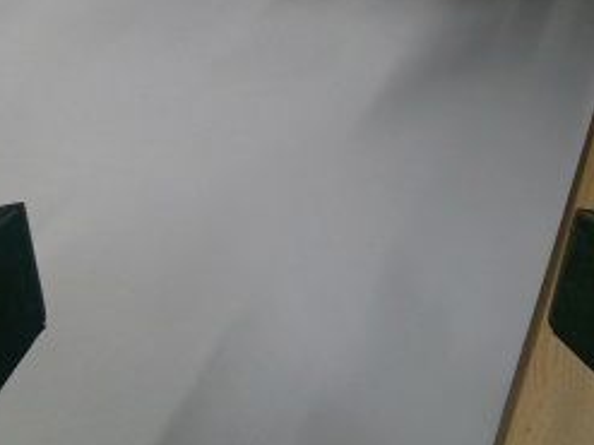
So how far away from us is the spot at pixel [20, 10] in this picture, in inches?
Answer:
10 inches.
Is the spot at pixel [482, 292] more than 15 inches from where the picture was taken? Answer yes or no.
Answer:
No.
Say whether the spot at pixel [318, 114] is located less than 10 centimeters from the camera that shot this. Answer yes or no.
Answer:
No.
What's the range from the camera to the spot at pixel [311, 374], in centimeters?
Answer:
14 centimeters.
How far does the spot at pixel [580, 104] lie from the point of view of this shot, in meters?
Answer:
0.21 meters.
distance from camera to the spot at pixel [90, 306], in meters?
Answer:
0.15 meters.
